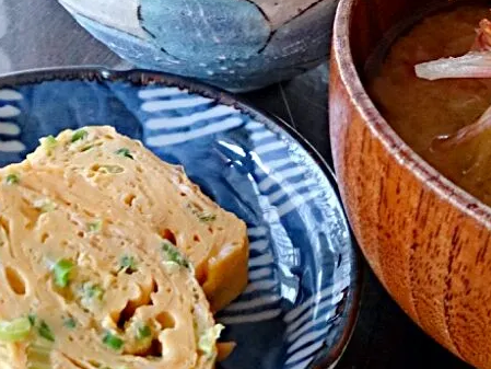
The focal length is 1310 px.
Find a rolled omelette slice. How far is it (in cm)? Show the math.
Pixel: (158, 203)
Edges: (63, 130), (247, 273)
Span in the image = √((247 - 63)² + (273 - 130)²) = 233 px
Physical span ≈ 5.0 cm
Depth = focal length · physical span / span in the image = 1310 · 5.0 / 233 = 28.1 cm
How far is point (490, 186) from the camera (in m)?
0.24
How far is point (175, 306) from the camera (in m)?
0.26
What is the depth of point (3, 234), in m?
0.26
